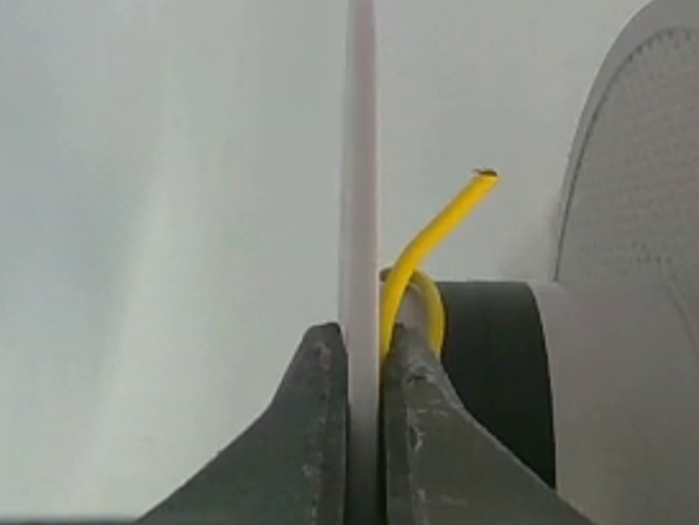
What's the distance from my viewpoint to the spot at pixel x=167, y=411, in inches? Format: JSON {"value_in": 17.1}
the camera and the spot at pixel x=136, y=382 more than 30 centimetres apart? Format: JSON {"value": true}
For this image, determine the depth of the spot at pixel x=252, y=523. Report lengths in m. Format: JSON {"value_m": 0.082}
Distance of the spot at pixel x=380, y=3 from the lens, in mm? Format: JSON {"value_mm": 534}
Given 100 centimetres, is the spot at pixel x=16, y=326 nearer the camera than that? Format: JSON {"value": true}
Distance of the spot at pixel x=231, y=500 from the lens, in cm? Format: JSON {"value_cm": 8.7}
